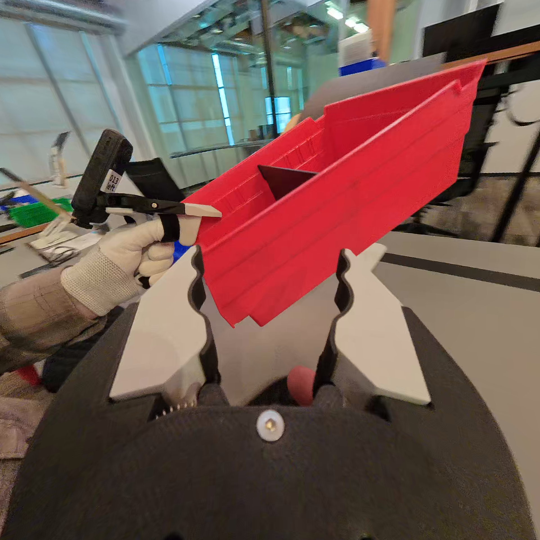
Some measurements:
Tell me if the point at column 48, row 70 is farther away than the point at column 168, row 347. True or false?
true
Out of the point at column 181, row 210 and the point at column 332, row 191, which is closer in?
the point at column 332, row 191
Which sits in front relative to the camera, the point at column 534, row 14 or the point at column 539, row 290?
the point at column 539, row 290
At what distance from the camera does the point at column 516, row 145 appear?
3059 mm
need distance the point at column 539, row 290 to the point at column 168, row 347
586 mm
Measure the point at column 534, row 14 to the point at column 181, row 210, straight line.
4706 mm
